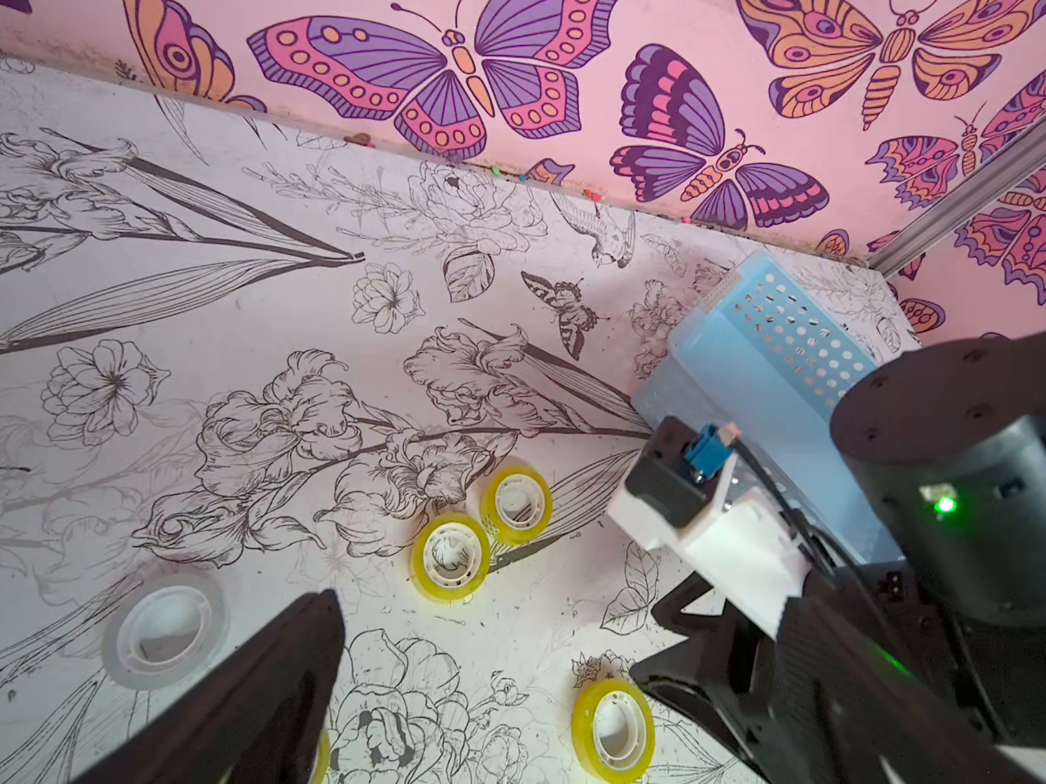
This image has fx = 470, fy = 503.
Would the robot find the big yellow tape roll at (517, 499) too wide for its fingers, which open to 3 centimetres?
Yes

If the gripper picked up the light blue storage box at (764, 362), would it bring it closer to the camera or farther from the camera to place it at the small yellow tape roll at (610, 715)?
Closer

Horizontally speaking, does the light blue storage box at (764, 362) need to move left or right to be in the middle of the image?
Left

